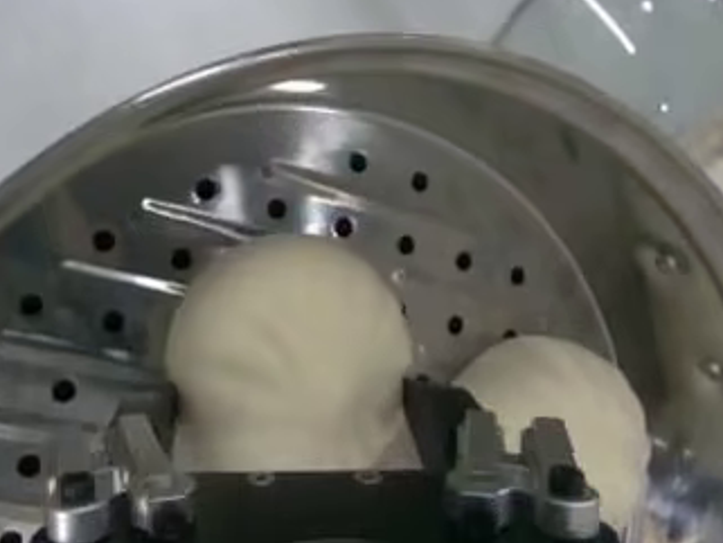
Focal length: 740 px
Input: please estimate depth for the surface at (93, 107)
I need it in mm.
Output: 353 mm.
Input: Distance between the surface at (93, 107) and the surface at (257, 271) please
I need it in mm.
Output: 175 mm.
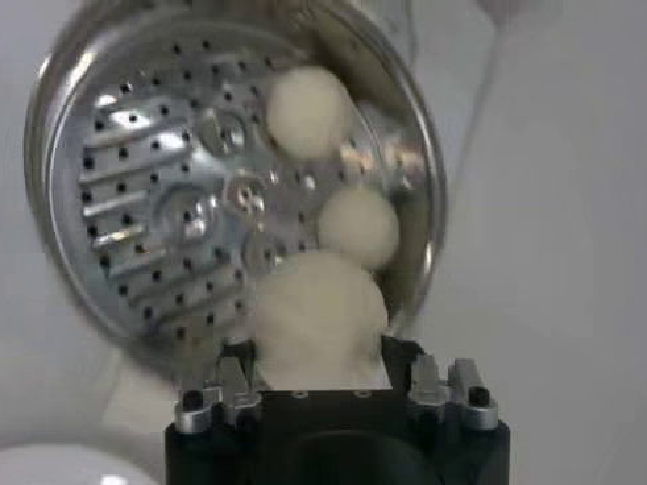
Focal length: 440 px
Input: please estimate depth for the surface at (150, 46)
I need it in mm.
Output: 328 mm.
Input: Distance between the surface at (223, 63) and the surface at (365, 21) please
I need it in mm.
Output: 120 mm.
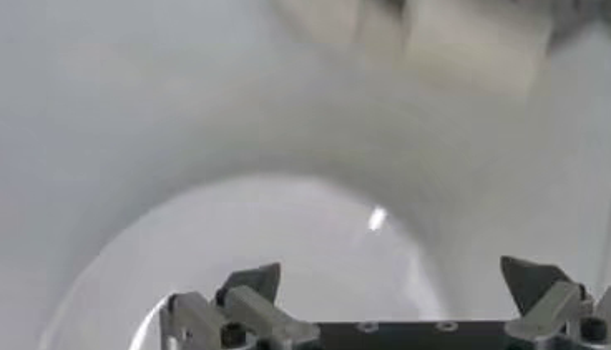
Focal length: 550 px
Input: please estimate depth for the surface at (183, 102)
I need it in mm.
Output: 422 mm.
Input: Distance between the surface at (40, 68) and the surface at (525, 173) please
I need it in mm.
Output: 409 mm.
